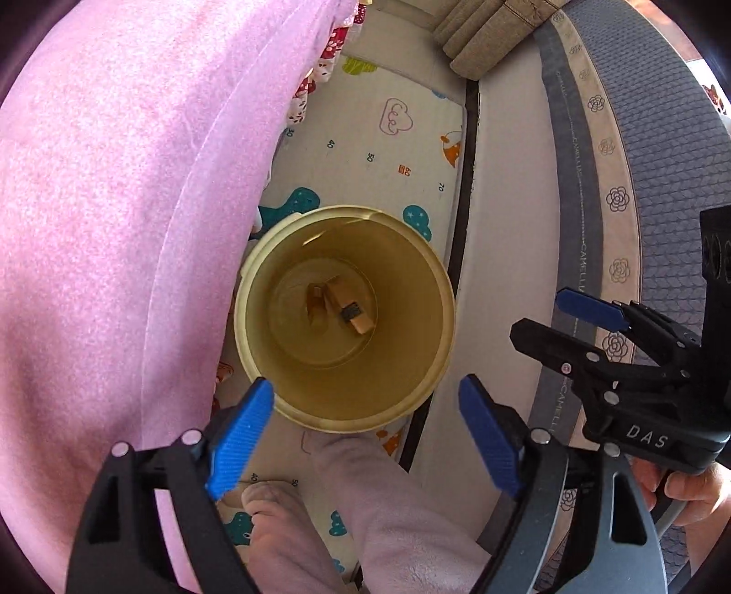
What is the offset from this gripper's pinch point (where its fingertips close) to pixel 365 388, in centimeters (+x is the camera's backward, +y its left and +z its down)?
(-32.0, 0.2, 10.0)

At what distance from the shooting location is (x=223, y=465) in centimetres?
6.6

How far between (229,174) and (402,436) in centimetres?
67.2

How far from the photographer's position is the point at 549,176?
0.399 meters

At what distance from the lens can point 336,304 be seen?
543mm

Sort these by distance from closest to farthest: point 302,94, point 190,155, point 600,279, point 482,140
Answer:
point 190,155, point 600,279, point 302,94, point 482,140

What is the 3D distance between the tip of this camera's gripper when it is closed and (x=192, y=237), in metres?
0.139

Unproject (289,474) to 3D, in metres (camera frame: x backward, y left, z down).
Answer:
(-0.569, 0.185, 0.402)

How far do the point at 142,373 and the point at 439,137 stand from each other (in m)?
0.819

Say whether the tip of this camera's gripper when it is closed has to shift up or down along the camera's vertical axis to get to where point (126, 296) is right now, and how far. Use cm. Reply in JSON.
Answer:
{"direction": "up", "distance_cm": 3.9}

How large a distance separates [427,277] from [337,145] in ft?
1.378

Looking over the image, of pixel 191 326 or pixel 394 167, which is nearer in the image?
pixel 191 326

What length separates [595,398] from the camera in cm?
7.7

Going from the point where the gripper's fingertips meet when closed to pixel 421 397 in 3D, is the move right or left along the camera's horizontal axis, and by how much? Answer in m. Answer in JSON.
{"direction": "right", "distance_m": 0.075}

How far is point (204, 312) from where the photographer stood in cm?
21.5

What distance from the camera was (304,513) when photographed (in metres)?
0.455

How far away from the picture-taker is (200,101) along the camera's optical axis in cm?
9.4

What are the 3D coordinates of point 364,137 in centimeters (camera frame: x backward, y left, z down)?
(-60.1, 0.4, -41.7)

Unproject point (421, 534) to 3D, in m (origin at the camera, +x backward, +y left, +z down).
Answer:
(-0.248, -0.065, 0.272)

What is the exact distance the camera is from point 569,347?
0.103 meters

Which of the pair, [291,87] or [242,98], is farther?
[291,87]

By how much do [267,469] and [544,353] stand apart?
65.3 cm

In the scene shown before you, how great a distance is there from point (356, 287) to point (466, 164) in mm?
469

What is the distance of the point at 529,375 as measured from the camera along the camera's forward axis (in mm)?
399

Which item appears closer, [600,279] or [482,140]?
[600,279]

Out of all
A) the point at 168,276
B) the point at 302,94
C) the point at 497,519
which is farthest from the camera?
the point at 302,94

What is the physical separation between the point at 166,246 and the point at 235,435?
0.362 feet
